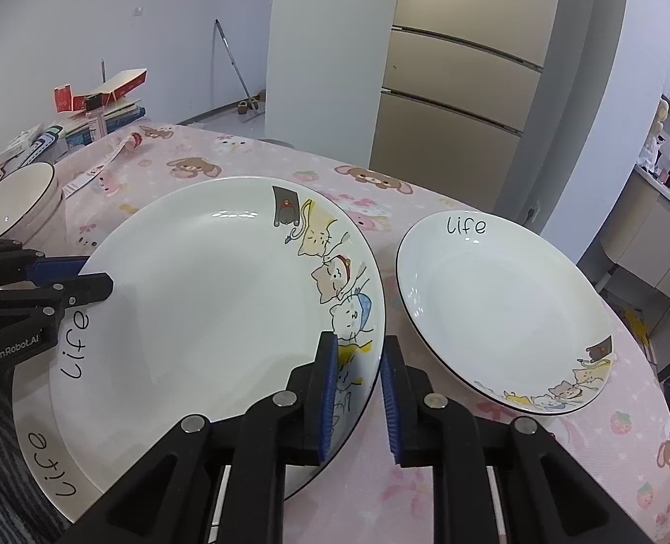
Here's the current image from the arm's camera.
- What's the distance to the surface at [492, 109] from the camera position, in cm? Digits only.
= 78.3
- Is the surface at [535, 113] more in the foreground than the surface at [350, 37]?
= yes
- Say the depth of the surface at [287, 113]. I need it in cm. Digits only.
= 171.5
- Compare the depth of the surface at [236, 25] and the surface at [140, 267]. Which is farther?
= surface at [236, 25]
